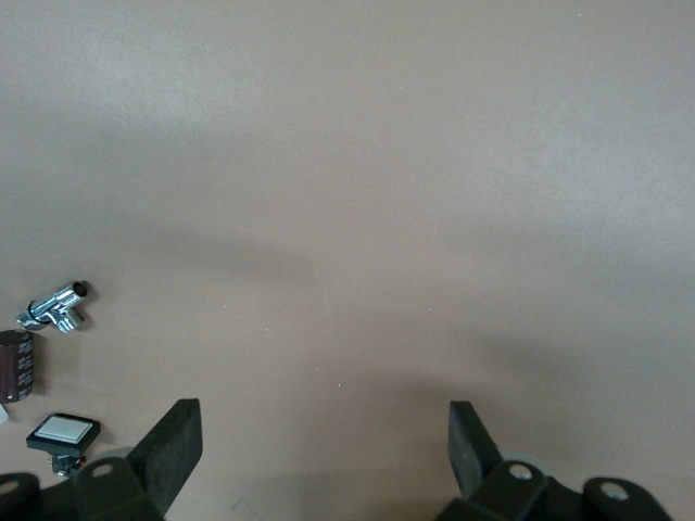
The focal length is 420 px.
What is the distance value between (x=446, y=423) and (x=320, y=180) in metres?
0.252

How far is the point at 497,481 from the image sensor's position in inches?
4.00

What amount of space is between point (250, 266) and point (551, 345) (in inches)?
10.82

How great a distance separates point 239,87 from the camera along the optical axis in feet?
1.080

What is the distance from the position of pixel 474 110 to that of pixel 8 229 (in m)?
0.408

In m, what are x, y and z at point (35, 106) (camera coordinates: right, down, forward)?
(-0.257, -0.129, 0.339)

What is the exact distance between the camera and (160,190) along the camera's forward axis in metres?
0.352

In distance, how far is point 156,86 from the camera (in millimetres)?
332

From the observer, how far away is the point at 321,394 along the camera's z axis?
39.3 cm

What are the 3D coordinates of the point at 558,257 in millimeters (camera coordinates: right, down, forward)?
(175, -6, 353)

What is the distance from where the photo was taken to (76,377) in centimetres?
39.8

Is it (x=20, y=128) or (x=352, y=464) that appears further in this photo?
(x=352, y=464)

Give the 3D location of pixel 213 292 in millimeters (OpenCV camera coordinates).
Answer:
(-122, 24, 372)

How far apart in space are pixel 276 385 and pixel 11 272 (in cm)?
25.9

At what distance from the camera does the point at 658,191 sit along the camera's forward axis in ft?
1.106

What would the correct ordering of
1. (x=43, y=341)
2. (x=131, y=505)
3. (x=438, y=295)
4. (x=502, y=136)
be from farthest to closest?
(x=43, y=341), (x=438, y=295), (x=502, y=136), (x=131, y=505)

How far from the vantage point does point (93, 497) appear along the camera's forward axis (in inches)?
3.78

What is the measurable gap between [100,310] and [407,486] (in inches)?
13.28

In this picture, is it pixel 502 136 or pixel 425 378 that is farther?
pixel 425 378

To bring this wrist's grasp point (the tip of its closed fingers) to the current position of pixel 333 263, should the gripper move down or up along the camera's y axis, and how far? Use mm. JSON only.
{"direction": "up", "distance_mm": 64}

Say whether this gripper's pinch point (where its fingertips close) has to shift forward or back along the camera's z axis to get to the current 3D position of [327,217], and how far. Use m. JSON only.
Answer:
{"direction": "forward", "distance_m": 0.188}

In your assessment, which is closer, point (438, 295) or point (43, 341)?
point (438, 295)

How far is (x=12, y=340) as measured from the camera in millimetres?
372

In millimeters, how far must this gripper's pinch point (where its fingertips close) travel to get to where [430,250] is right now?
220

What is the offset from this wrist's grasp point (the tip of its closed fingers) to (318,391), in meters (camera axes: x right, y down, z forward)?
(-0.020, 0.055, 0.228)

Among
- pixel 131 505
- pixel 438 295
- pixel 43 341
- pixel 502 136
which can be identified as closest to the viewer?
pixel 131 505

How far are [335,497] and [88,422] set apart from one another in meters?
0.252
